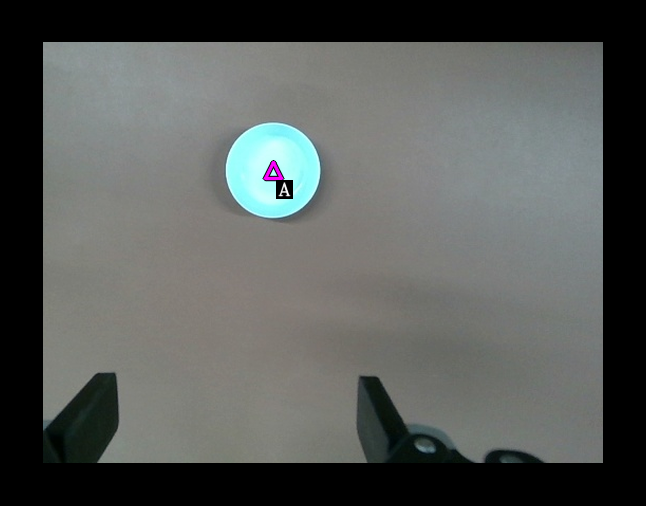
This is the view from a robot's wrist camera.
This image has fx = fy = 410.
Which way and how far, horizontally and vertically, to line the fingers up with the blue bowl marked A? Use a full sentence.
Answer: The end effector points straight at the blue bowl marked A after shifting 2.2 cm to the right and 10.1 cm up.
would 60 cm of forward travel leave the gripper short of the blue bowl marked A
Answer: No
